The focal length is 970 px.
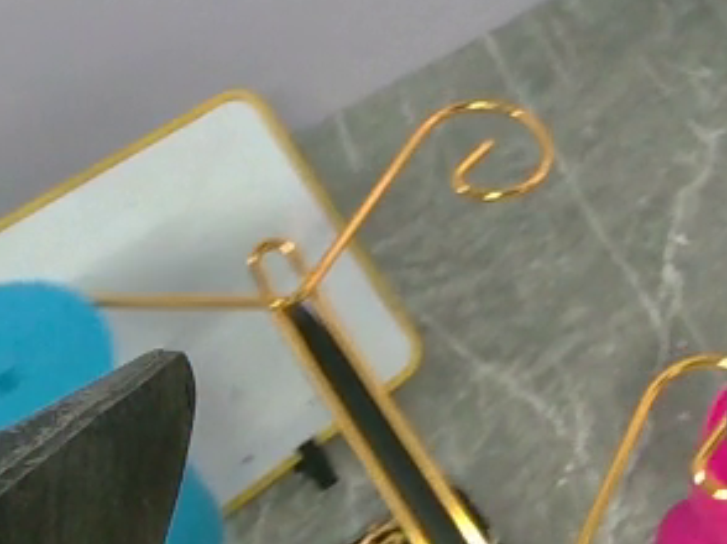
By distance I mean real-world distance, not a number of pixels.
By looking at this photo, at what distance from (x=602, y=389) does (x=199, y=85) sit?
34.3cm

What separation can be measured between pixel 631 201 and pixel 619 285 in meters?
0.076

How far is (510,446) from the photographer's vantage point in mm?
612

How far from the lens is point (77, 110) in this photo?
0.638 m

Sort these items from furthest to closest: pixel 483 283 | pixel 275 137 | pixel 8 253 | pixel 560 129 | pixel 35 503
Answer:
1. pixel 560 129
2. pixel 483 283
3. pixel 275 137
4. pixel 8 253
5. pixel 35 503

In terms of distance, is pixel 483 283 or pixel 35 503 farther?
pixel 483 283

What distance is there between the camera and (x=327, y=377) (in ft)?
1.118

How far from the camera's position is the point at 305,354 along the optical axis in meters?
0.348

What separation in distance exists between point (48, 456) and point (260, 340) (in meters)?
0.489

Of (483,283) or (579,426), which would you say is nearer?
(579,426)

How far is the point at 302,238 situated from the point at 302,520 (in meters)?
0.172

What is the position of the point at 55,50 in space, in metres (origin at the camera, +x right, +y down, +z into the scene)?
(-0.182, -0.132, 0.596)

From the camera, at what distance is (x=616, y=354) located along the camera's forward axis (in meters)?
0.641

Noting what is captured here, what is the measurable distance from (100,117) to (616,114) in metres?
0.387

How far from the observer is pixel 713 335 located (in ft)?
2.108

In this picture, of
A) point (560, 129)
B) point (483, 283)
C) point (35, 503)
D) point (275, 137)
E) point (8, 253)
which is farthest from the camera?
point (560, 129)

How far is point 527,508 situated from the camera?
1.932 feet

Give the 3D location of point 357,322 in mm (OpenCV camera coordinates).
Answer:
(-3, 32, 614)

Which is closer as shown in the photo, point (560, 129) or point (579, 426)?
point (579, 426)

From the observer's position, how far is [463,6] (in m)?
0.776

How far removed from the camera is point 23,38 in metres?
0.577

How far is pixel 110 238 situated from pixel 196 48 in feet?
0.512

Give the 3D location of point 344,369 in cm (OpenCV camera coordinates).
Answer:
(-0.6, 3.4, 34.1)
